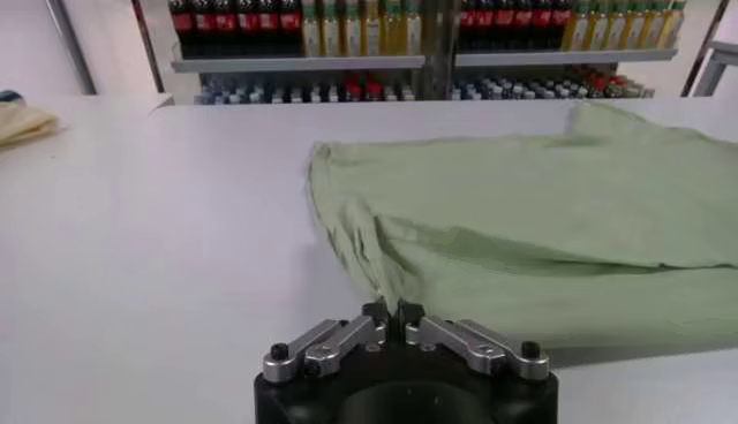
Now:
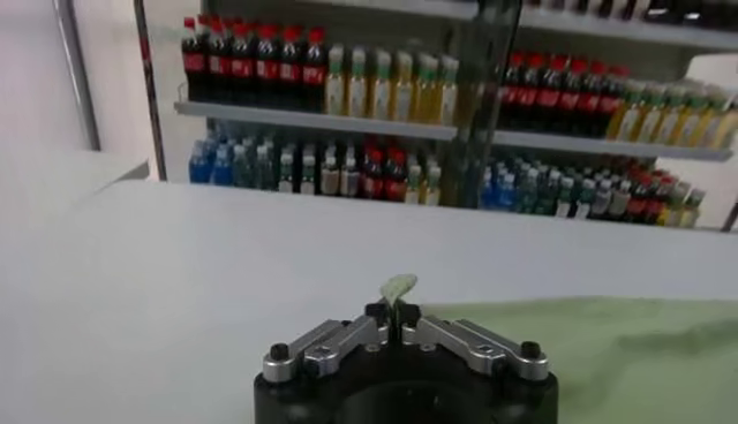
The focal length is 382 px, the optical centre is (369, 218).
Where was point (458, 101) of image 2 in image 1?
[422, 31]
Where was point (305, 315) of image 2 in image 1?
[296, 154]
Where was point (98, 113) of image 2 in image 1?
[97, 85]
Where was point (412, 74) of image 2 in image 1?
[378, 9]
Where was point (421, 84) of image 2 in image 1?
[388, 18]
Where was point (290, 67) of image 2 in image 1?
[268, 16]
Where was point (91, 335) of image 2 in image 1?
[180, 170]
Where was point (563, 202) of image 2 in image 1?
hidden
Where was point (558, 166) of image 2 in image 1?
[522, 82]
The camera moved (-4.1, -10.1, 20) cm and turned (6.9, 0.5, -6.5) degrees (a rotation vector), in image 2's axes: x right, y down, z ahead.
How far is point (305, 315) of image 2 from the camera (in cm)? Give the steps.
Match in image 1: (296, 154)
Lens distortion: small
Corrected for the turn = (296, 154) rotated by (-6.9, -0.5, 6.5) degrees = (299, 193)
Parallax in y = 193 − 315 = -122 px
Pixels from centre = 193 − 218 = -25 px
Depth = (focal length × move down − pixels from centre × move ahead) / parallax = (382 × (-10.1) − (-25) × 20) / (-122) = (-3858.2 − (-500)) / (-122) = -3358.2 / (-122) = 27.5 cm
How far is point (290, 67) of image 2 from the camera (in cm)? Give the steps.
Match in image 1: (268, 16)
Lens distortion: small
Corrected for the turn = (268, 16) rotated by (-6.9, -0.5, 6.5) degrees = (290, 62)
Parallax in y = 62 − 67 = -5 px, too small to triangulate
Depth ≈ 115.0 cm
